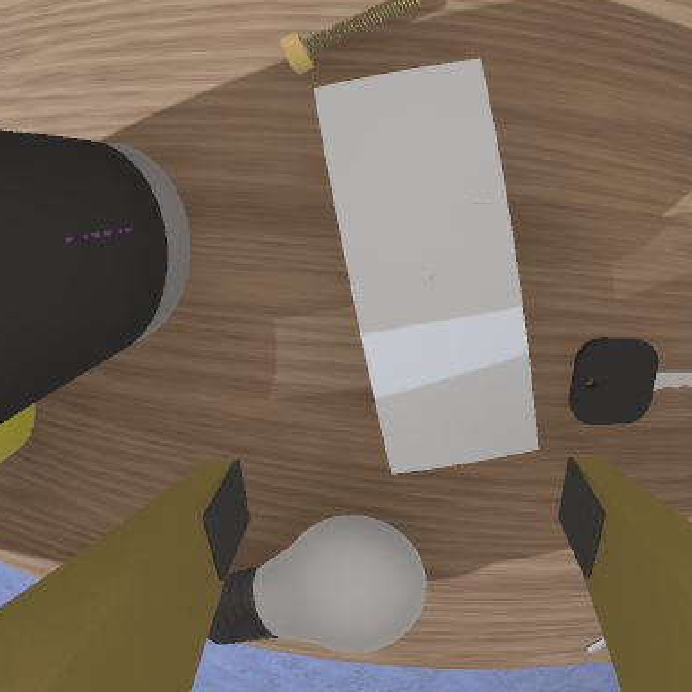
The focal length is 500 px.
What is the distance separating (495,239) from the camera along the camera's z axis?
0.100 metres

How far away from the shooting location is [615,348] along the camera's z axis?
0.430ft

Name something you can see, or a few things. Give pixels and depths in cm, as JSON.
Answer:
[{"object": "key", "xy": [624, 380], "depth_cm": 13.3}, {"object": "block", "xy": [431, 262], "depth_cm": 10.3}, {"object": "bolt", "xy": [303, 51], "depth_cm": 11.2}, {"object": "bulb", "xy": [328, 590], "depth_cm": 12.5}]

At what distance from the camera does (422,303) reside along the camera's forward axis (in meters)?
0.106

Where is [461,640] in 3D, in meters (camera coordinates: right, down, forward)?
(0.043, 0.122, 0.177)

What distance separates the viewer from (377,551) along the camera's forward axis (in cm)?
13.2

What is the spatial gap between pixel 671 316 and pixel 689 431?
0.043m

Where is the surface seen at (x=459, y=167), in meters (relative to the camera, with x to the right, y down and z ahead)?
(0.023, -0.037, 0.097)

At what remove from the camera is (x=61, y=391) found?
166mm

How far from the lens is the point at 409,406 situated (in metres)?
0.114

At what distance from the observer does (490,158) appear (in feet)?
0.312

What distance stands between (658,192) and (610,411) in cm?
6.8

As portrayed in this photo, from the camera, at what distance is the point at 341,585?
125 millimetres
